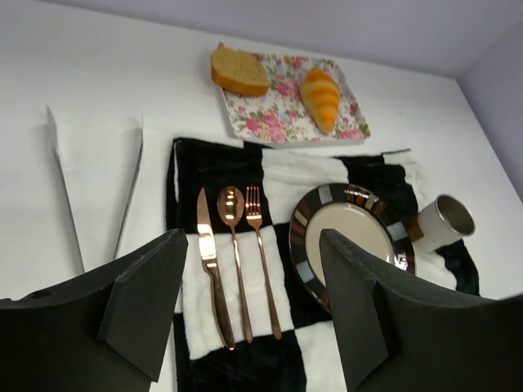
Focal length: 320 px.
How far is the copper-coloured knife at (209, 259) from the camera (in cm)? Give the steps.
True size ≈ 19.8 cm
Endpoints: (197, 197), (227, 347)
Size in pixels = sqrt((227 - 197)^2 + (347 - 197)^2) = 153 px
Distance = focal length * true size / size in pixels = 320 * 19.8 / 153 = 41.4 cm
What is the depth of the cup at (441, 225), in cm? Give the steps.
True size ≈ 10.2 cm
Endpoints: (416, 247), (464, 207)
Size in pixels = sqrt((464 - 416)^2 + (247 - 207)^2) = 62 px
Distance = focal length * true size / size in pixels = 320 * 10.2 / 62 = 52.6 cm
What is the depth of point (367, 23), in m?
0.69
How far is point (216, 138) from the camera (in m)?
0.51
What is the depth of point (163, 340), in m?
0.12
